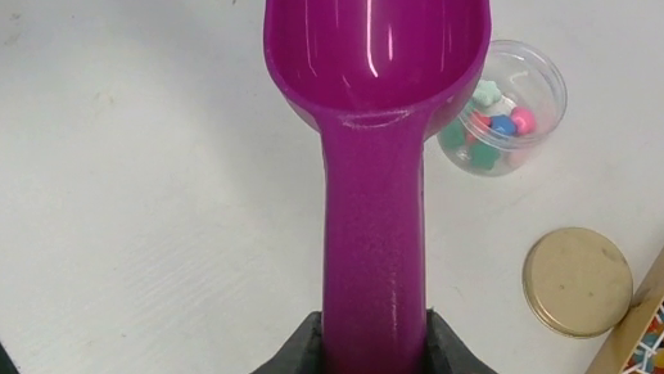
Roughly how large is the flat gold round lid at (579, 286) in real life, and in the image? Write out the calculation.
Actual span ≈ 8.4 cm
Edge pixels: (552, 231), (603, 333)
Span in pixels = √((603 - 552)² + (333 - 231)²) = 114 px
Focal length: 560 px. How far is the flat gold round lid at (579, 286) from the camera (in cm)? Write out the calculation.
Depth = focal length × actual span / span in pixels = 560 × 8.4 / 114 = 41.3 cm
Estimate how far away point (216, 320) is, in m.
0.379
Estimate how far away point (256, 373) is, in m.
0.102
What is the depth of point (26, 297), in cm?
36.7
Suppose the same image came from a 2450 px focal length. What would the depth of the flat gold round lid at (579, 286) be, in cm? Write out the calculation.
Depth = focal length × actual span / span in pixels = 2450 × 8.4 / 114 = 180.5 cm
